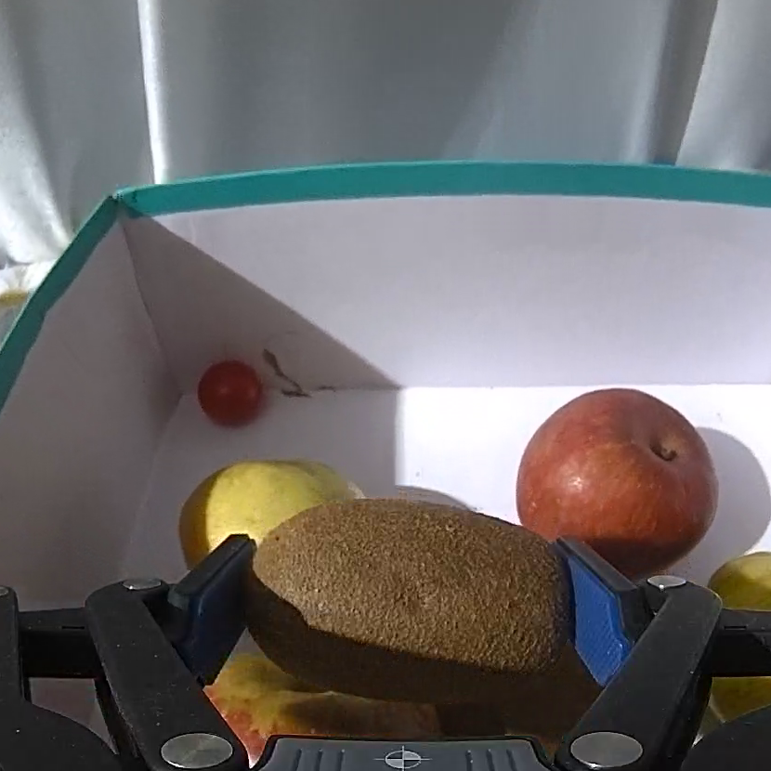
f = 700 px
Suppose someone insists the yellow-green fruit @ column 246, row 499 is not farther from the camera than the kiwi @ column 375, row 595. Are they right or wrong? Return JSON.
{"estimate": "wrong"}

If the yellow-green fruit @ column 246, row 499 were pushed directly toward the centre of the photo, which way would it move in the image, left or right? Return JSON.
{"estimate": "right"}

Stretching a string straight from the camera to each, which of the yellow-green fruit @ column 246, row 499 or the kiwi @ column 375, row 595 needs less string? Return JSON.
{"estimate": "the kiwi"}

Switching this landscape shot to portrait by rotating it 90 degrees to the right, is the yellow-green fruit @ column 246, row 499 below or above the kiwi @ column 375, row 595? Return JSON.
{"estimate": "above"}

